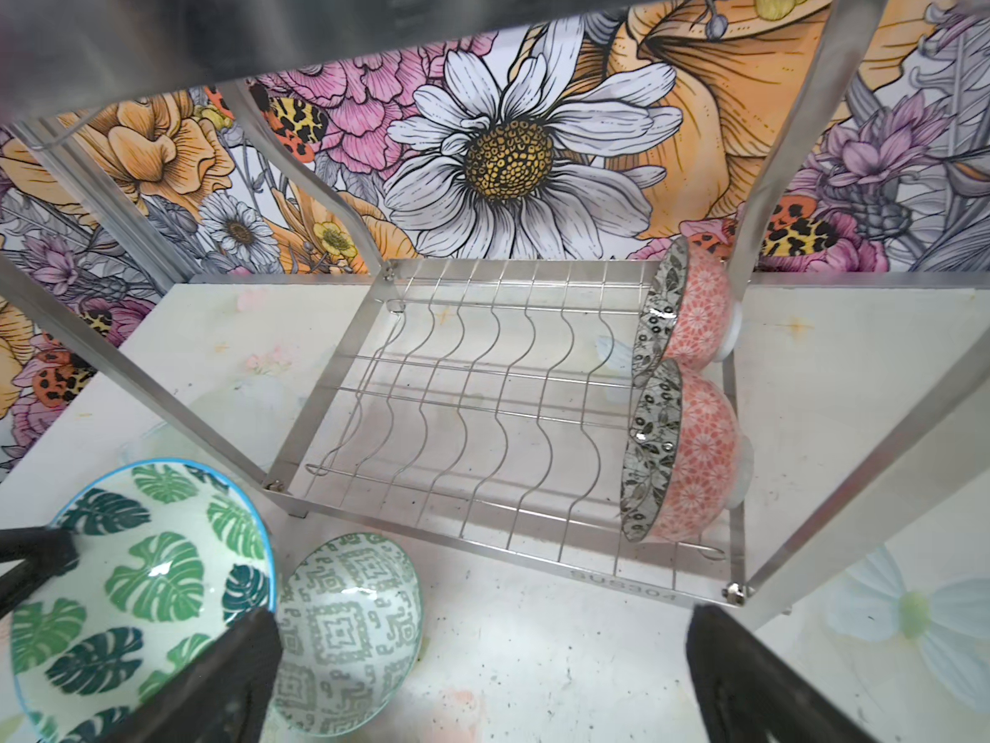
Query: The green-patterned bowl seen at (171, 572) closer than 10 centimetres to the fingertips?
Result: no
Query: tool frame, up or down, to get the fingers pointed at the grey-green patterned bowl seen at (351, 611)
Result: down
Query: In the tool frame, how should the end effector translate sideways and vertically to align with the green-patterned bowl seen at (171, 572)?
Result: left by 167 millimetres; down by 98 millimetres
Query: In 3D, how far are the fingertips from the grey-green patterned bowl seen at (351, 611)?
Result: 292 millimetres
